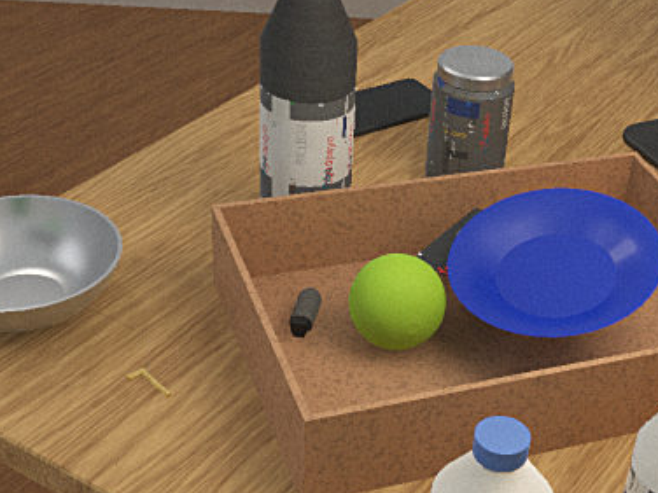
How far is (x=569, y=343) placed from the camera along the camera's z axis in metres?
0.952

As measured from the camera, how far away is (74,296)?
908 millimetres

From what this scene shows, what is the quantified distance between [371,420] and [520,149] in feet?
1.668

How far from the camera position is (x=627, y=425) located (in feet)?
2.835

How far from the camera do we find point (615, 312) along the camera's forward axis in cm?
86.9

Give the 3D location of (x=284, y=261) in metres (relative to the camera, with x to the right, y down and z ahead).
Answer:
(-0.036, 0.012, 1.013)

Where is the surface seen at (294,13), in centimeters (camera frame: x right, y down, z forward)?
(-2.5, -17.5, 92.9)

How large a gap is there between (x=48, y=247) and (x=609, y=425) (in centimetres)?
47.4

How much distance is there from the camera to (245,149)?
119.2 cm

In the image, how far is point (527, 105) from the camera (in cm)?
129.4

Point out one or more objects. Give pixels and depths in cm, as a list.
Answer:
- bottle [308, 65]: 93.6 cm
- jar [469, 111]: 107.9 cm

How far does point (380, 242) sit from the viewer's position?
103.1cm

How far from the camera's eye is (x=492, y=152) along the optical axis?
1108mm
